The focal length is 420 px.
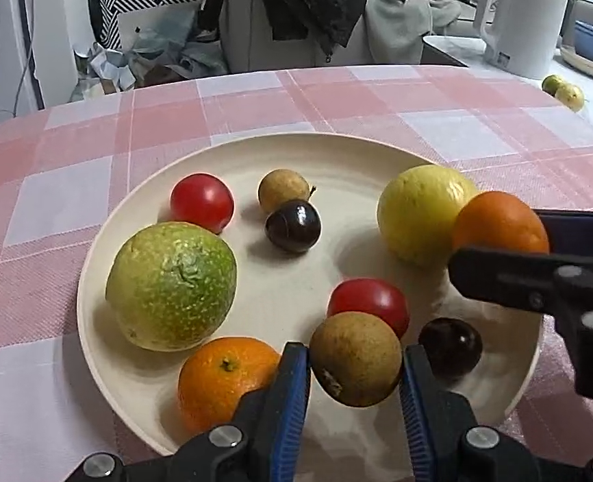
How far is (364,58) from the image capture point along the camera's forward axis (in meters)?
1.077

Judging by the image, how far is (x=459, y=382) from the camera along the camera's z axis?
0.150 metres

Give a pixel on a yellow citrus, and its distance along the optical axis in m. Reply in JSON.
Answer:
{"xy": [419, 211], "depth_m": 0.171}

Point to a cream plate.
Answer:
(140,221)

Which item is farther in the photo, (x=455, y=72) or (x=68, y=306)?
(x=455, y=72)

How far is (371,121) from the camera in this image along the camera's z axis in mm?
315

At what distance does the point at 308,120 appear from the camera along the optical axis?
1.026ft

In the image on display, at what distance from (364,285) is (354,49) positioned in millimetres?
1050

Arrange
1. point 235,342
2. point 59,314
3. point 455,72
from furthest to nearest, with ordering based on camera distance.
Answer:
point 455,72
point 59,314
point 235,342

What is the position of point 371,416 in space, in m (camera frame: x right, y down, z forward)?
(0.026, 0.064, 0.144)

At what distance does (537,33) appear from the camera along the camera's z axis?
633mm

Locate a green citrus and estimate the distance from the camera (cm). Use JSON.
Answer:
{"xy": [170, 286], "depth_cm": 13.4}

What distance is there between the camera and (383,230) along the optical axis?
0.187 meters

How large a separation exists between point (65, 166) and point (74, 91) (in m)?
1.063

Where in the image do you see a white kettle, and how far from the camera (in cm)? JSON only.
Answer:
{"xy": [524, 16], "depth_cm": 62.1}

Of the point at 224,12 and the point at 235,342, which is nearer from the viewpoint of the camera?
the point at 235,342

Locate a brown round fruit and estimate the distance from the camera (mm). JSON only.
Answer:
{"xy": [355, 360], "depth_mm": 108}

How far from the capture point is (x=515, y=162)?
0.284 meters

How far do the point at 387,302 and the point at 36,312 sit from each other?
165mm

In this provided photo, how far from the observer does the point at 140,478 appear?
0.073m

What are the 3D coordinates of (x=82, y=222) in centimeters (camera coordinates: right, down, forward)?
(-12.6, -1.1, 22.4)

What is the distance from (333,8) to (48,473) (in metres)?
1.026
